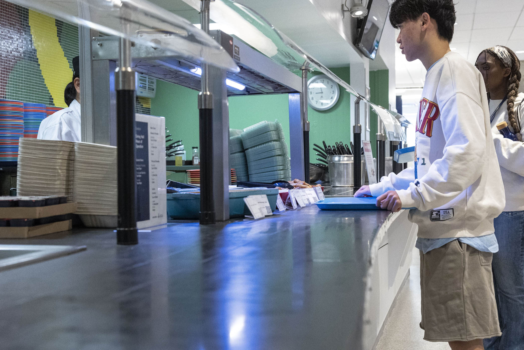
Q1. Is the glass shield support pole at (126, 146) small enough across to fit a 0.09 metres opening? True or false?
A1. true

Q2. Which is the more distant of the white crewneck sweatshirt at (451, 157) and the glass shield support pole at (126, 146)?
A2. the white crewneck sweatshirt

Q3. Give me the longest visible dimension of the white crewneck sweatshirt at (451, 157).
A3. roughly 0.58 metres

